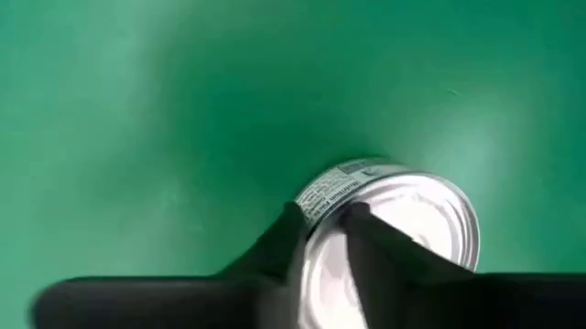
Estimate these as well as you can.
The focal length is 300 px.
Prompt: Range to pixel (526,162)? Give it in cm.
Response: 16.3

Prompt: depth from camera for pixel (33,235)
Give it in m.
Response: 0.108

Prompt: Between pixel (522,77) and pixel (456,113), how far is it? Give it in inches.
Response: 1.6

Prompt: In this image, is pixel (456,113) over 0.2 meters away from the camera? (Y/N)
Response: N

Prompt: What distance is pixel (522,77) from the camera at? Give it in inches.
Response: 5.8

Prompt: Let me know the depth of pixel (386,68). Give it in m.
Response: 0.127

